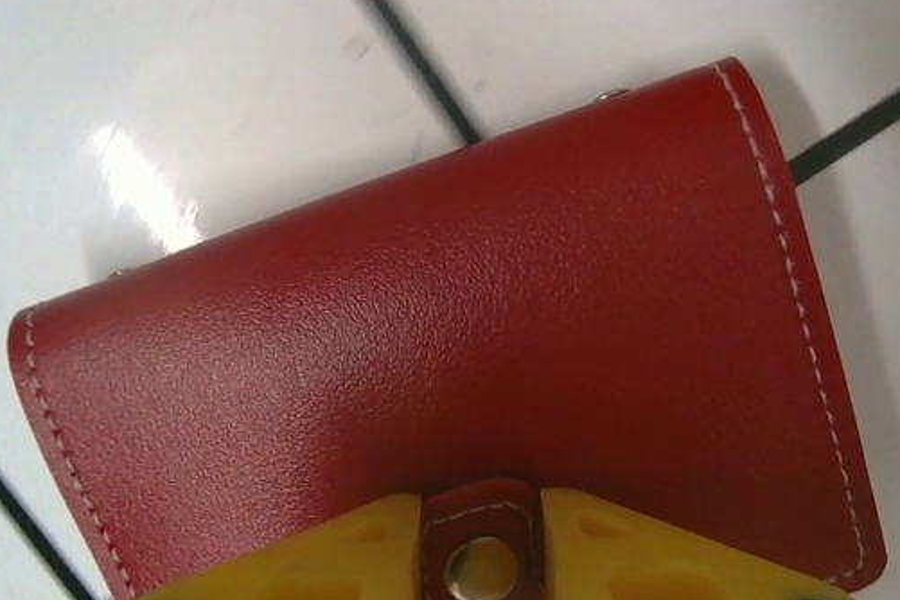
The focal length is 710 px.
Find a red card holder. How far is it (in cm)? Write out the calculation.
Location: (577, 299)
Edge pixels: (94, 552), (826, 312)
Size in pixels = √((826 − 94)² + (552 − 312)²) = 770 px
True size ≈ 10.5 cm
Distance from the camera = focal length × true size ÷ size in pixels = 710 × 10.5 ÷ 770 = 9.7 cm
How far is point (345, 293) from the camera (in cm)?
9.2
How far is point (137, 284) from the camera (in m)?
0.097
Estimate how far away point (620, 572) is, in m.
0.069
